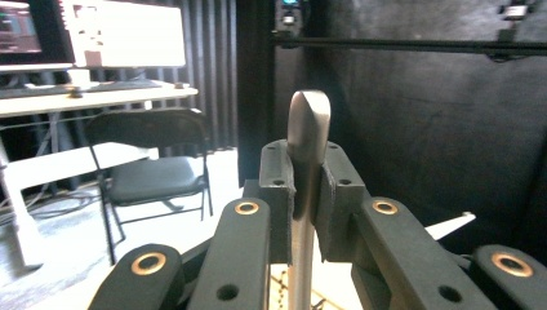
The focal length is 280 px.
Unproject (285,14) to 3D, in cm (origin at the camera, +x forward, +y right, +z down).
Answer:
(136.7, 6.0, -68.8)

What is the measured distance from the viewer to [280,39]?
1.417 m

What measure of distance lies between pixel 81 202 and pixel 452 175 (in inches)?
83.40

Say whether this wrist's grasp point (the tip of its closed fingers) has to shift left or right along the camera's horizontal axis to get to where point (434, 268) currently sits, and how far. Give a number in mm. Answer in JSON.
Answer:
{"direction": "right", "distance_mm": 22}

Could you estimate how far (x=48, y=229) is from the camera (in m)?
1.567

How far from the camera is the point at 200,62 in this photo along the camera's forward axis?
227.5cm

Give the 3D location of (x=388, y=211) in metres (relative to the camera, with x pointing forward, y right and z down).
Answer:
(0.072, 0.030, 0.014)

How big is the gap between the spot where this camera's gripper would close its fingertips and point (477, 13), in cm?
116.0

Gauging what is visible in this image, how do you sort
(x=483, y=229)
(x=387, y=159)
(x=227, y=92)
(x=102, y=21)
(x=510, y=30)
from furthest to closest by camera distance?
(x=227, y=92) → (x=102, y=21) → (x=387, y=159) → (x=483, y=229) → (x=510, y=30)

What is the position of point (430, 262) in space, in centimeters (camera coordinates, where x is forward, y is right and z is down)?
(5.5, 3.1, 2.1)

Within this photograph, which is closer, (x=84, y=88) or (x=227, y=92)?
(x=84, y=88)

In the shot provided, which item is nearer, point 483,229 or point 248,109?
point 483,229

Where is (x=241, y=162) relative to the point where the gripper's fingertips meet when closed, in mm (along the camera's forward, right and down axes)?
(1518, -194, 31)

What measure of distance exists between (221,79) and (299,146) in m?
2.487

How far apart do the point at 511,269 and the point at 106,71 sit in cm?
212.4

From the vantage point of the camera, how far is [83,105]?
3.932 feet

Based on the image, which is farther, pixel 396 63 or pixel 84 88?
pixel 84 88

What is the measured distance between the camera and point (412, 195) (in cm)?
124.2

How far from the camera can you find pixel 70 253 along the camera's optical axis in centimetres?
138.9

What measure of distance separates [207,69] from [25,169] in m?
1.399

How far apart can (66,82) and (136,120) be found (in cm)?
102.3

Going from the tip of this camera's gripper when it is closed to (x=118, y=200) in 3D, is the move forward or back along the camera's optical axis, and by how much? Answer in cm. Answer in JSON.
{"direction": "forward", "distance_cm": 97.1}

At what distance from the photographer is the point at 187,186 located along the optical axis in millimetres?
1171

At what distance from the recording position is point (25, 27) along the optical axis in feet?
4.268

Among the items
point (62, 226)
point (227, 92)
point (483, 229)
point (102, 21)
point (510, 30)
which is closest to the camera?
point (510, 30)

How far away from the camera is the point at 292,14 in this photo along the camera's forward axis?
53.51 inches

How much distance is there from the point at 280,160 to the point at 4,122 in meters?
2.073
